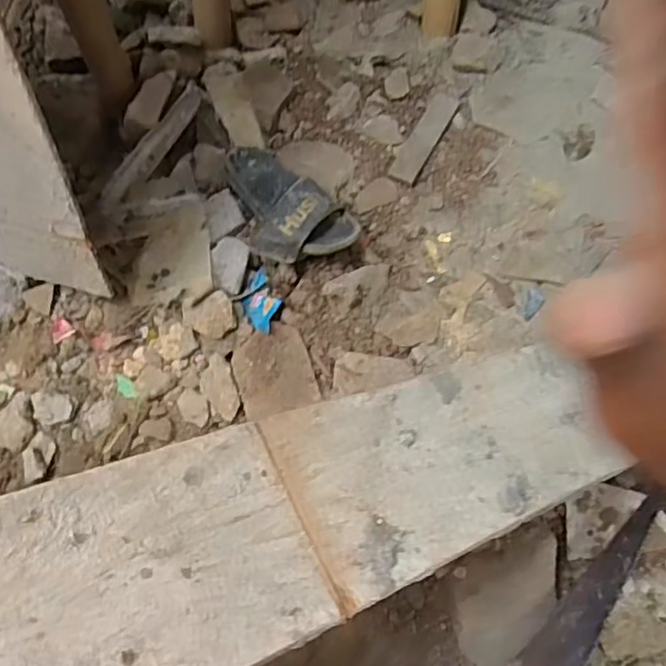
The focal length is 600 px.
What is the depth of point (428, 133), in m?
0.98
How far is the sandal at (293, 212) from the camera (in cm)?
90.3
